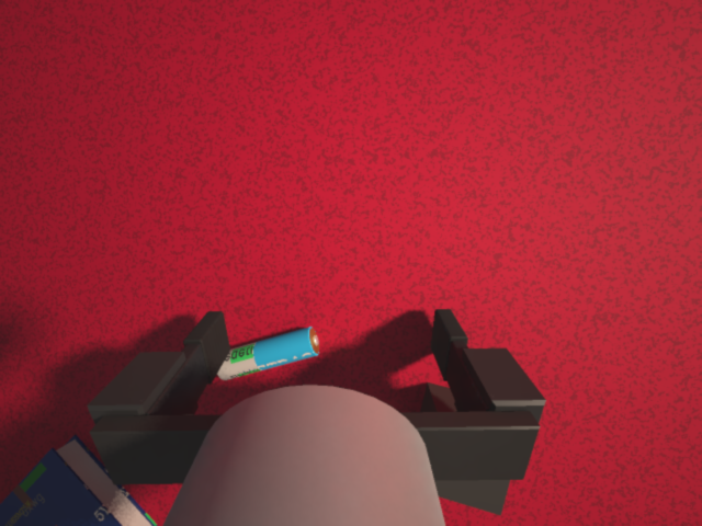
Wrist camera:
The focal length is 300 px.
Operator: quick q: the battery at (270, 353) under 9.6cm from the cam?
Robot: Nope
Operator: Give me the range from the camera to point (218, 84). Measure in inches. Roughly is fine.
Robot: Approximately 6in
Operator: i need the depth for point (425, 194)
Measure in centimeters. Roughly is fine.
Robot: Approximately 15cm
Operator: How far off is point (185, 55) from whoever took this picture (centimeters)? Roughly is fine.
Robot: Approximately 16cm
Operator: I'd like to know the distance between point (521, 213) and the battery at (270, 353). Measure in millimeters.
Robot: Approximately 137mm
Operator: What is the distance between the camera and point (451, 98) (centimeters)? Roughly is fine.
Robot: Approximately 14cm
